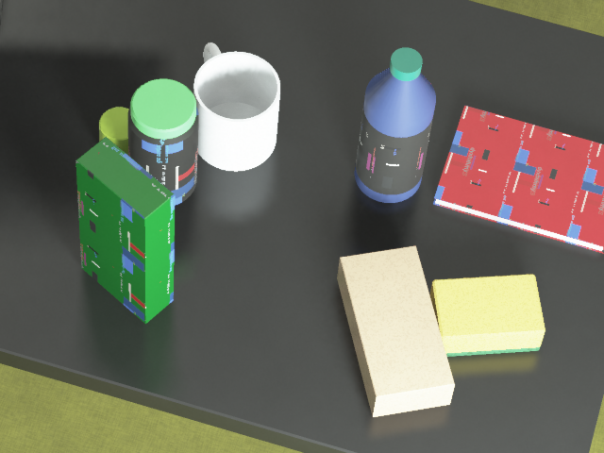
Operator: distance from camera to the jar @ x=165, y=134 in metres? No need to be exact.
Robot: approximately 2.1 m
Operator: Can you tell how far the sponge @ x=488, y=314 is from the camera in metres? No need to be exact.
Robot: approximately 2.1 m
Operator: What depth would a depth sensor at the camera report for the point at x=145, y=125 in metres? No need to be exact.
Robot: approximately 2.1 m
